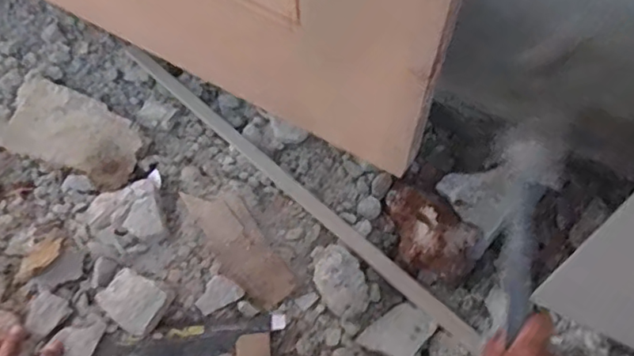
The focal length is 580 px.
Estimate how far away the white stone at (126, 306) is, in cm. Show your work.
Edges: (111, 281), (157, 324)
Physical size ≈ 6.9 cm
Apparent size = sqrt((157 - 111)^2 + (324 - 281)^2) = 63 px
Depth = focal length * physical size / apparent size = 580 * 6.9 / 63 = 63.5 cm
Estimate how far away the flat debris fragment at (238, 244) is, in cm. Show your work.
Edges: (187, 193), (268, 309)
Physical size ≈ 16.5 cm
Apparent size = sqrt((268 - 187)^2 + (309 - 193)^2) = 141 px
Depth = focal length * physical size / apparent size = 580 * 16.5 / 141 = 67.9 cm
